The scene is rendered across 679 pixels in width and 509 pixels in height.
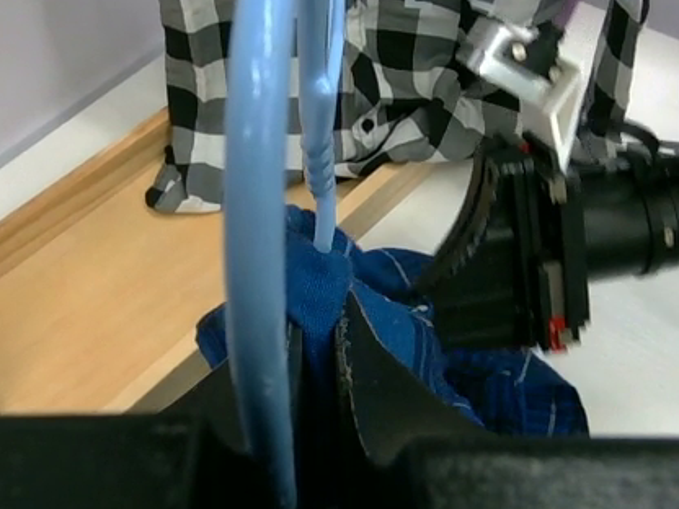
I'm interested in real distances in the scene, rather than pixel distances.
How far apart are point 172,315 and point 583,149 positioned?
40.0cm

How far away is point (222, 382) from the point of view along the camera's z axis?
9.2 centimetres

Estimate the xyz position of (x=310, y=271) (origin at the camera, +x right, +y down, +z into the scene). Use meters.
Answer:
(-0.006, 0.003, 0.125)

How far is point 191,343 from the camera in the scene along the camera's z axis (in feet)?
1.636

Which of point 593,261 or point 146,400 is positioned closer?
point 593,261

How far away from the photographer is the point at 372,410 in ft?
0.266

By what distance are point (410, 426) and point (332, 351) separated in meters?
0.040

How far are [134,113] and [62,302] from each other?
0.251 meters

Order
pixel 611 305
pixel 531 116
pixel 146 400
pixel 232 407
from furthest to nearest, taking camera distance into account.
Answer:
pixel 611 305, pixel 146 400, pixel 531 116, pixel 232 407

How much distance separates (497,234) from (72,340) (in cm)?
40.7

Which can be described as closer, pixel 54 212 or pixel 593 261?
pixel 593 261

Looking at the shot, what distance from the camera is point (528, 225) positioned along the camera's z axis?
30.4 centimetres

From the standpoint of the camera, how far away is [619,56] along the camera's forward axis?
48.0 cm

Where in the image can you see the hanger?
[263,126]

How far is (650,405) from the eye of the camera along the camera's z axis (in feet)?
1.683

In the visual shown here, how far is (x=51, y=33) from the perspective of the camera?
67.3cm

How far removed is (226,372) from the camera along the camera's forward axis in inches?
3.79

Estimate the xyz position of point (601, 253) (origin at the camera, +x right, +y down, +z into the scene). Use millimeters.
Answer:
(124, -1, 308)
